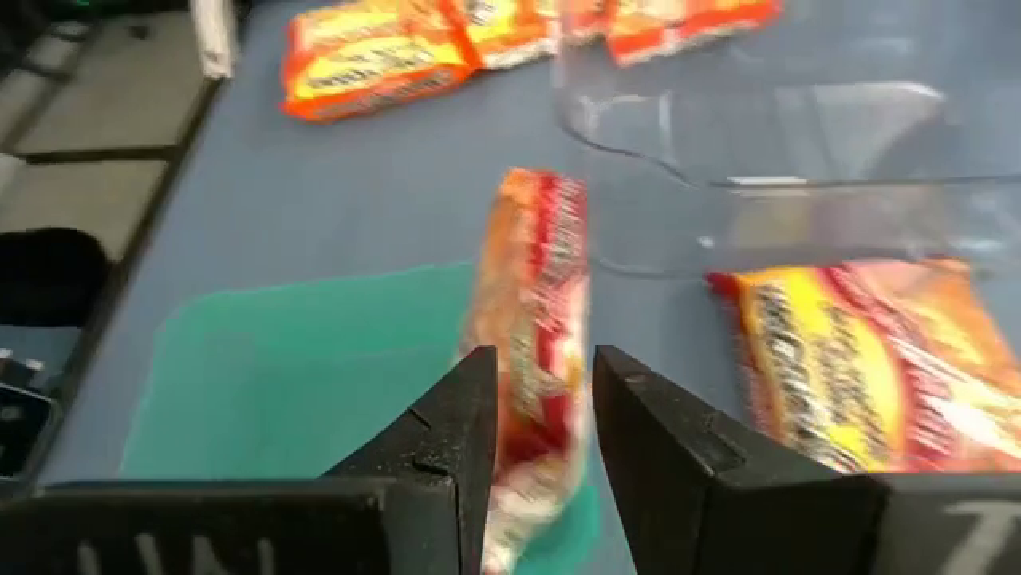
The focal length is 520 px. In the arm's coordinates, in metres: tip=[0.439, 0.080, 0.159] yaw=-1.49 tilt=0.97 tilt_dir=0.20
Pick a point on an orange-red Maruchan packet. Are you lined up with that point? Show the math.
Orange-red Maruchan packet: pixel (878, 358)
Going straight down, the gripper lands at: (559, 388)
Gap right in the picture ≈ 0.128 m
Gap up in the picture ≈ 0.052 m
Picture right, in the arm's axes = (cos(yaw), sin(yaw)) = (cos(-1.49), sin(-1.49)) = (0.081, -0.997)
Picture up, in the arm's axes = (-sin(yaw), cos(yaw)) = (0.997, 0.081)
Move = gap right · picture right + gap up · picture up = 0.128 · (0.081, -0.997) + 0.052 · (0.997, 0.081) = (0.062, -0.123) m
New position = tip + move = (0.439, 0.080) + (0.062, -0.123) = (0.501, -0.043) m
Length of the move = √(0.062² + (-0.123)²) = 0.138 m
Lined up (within 0.02 m)? 0.138 ≥ 0.02, so no
